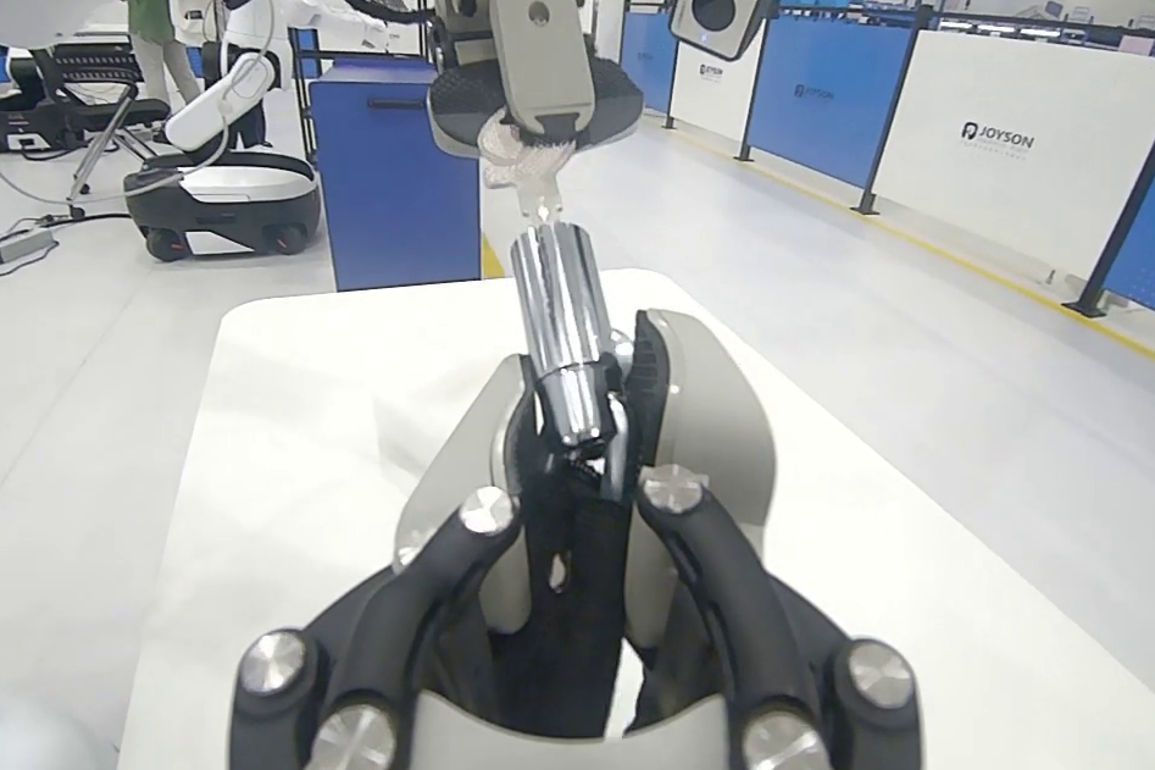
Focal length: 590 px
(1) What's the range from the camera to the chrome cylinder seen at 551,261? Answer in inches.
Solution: I'd estimate 4.6 inches.
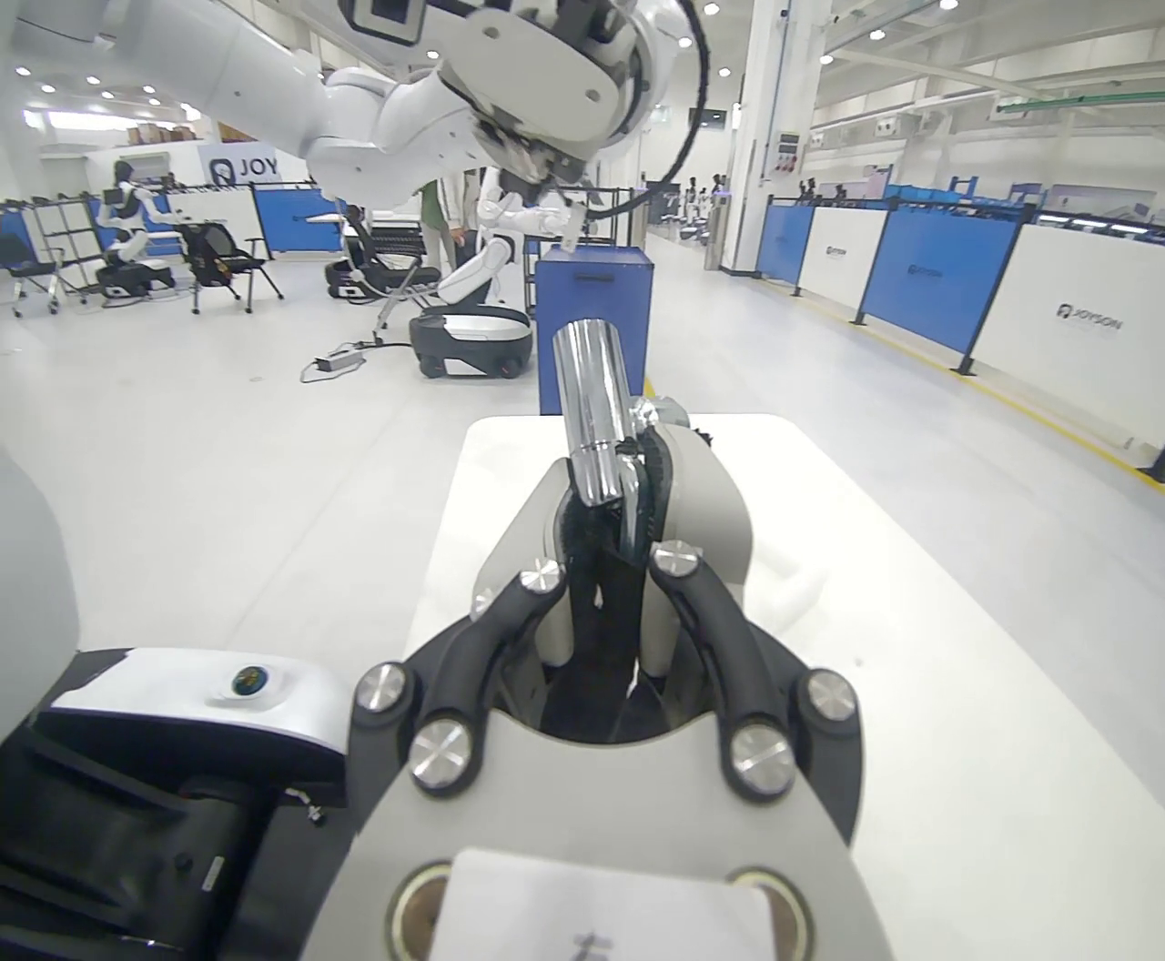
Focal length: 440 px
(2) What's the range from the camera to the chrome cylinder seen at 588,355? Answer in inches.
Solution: I'd estimate 4.6 inches.
